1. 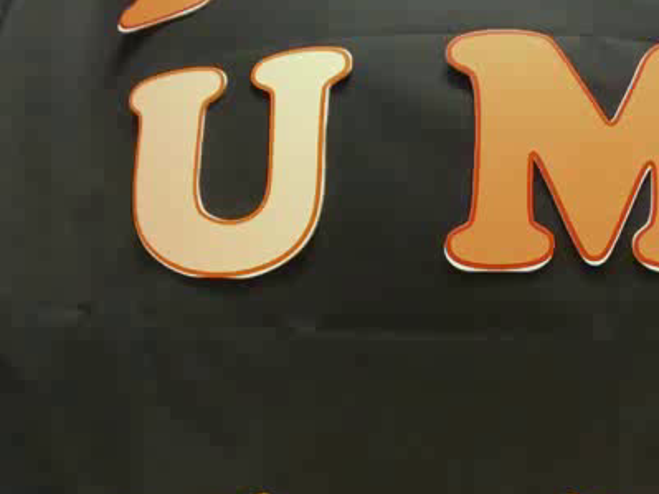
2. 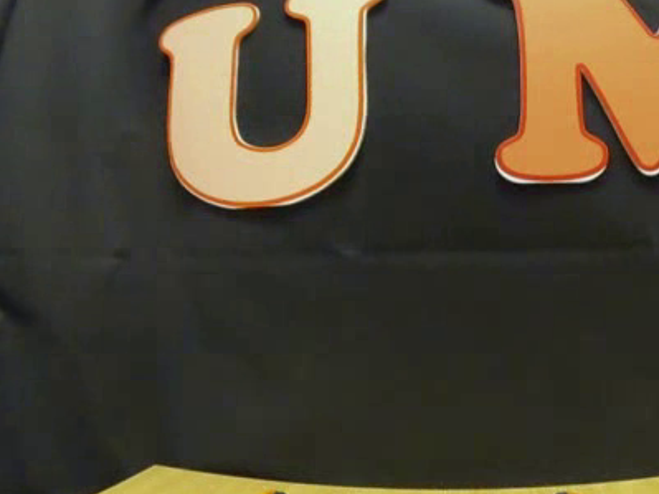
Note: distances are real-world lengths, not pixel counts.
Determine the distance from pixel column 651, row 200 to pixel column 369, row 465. 0.543 meters
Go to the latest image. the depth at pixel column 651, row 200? 0.553 meters
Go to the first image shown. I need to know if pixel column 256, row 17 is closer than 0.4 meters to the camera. No
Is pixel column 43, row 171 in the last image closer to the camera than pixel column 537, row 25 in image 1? No
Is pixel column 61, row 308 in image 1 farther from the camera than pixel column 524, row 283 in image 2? Yes
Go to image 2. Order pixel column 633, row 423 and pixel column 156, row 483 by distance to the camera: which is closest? Pixel column 633, row 423
